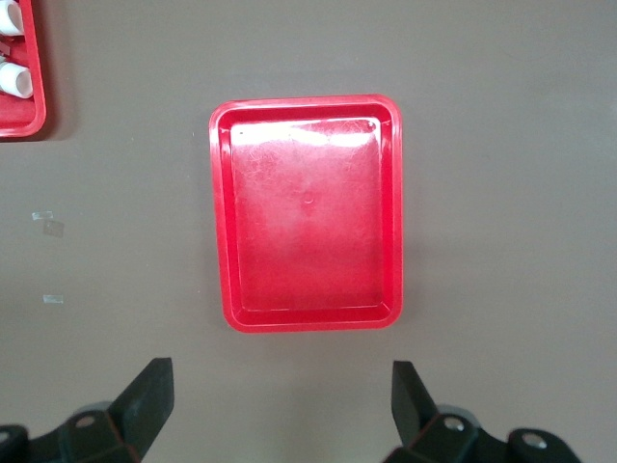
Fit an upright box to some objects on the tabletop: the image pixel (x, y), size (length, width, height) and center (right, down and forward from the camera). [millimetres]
- red plastic tray: [308, 191]; [331, 263, 29]; [2, -20, 545] mm

